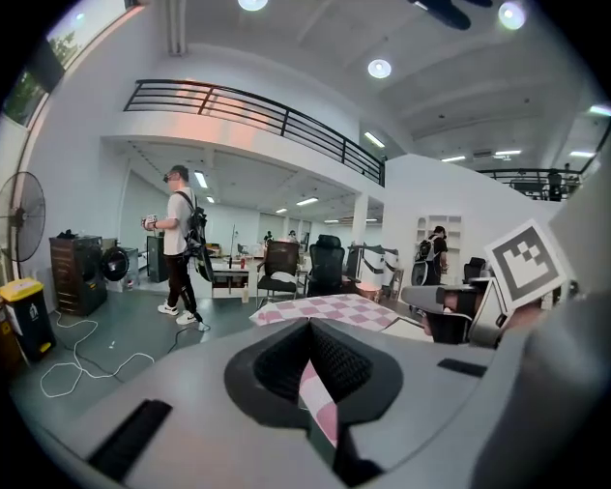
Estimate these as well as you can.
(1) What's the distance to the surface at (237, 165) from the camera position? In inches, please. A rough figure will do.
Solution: 118
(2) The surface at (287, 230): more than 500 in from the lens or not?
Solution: nope
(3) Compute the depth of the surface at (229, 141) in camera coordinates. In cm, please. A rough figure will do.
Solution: 188
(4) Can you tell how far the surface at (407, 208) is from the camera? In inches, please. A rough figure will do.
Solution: 122
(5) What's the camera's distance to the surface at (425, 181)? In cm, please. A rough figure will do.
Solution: 271
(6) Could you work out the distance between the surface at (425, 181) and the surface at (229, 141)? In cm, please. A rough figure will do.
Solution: 410
